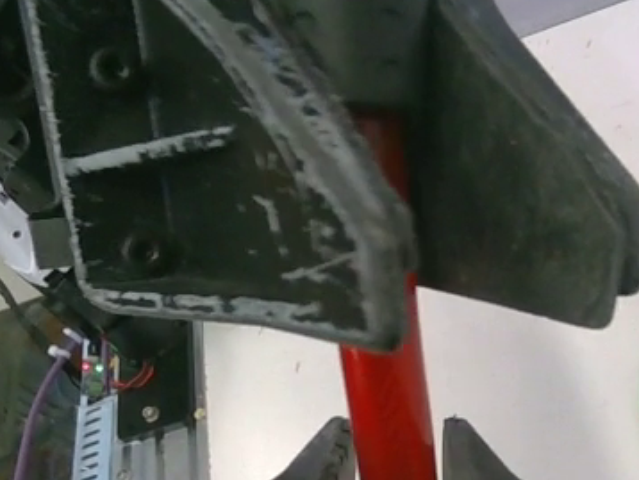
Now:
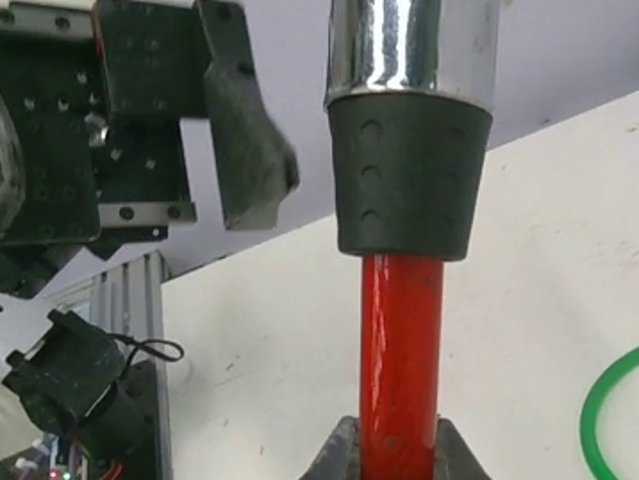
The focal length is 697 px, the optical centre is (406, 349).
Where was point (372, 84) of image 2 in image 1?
moved
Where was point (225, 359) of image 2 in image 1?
hidden
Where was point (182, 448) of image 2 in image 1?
[216, 353]
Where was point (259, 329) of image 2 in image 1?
hidden
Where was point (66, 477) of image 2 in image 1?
[99, 369]
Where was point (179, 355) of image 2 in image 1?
hidden
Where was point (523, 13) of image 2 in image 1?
out of view
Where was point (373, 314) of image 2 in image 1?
moved
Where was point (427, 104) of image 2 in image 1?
moved
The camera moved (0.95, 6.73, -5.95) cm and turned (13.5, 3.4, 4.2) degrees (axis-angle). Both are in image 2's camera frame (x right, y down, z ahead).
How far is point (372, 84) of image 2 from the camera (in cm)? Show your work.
In image 1: it moved, so can't triangulate
Depth by eye ≈ 9.0 cm
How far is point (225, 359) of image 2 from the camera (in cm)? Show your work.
In image 1: hidden, so can't triangulate
Depth by eye ≈ 70.5 cm
